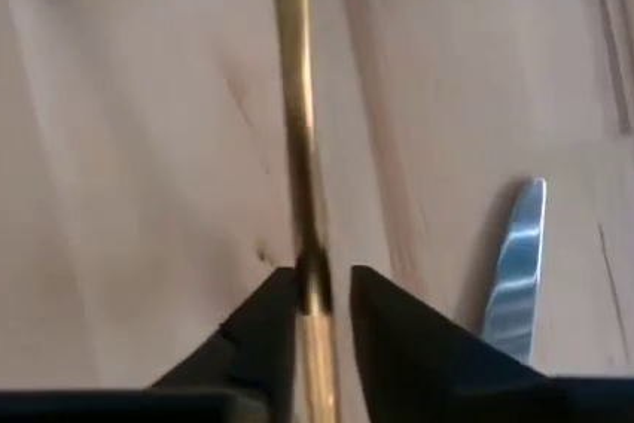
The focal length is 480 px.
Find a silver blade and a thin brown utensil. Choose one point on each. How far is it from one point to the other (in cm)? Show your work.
Silver blade: pixel (515, 271), depth ~ 13.2 cm
Thin brown utensil: pixel (301, 160), depth ~ 12.9 cm
Gap across the image ~ 6.6 cm
Depth gap = 13.2 - 12.9 = 0.3 cm
Total distance = sqrt(gap across the image**2 + depth gap**2) = sqrt(6.6**2 + 0.3**2) = 6.6 cm
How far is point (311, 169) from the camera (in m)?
0.13
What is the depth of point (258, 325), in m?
0.07
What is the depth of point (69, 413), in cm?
3.5
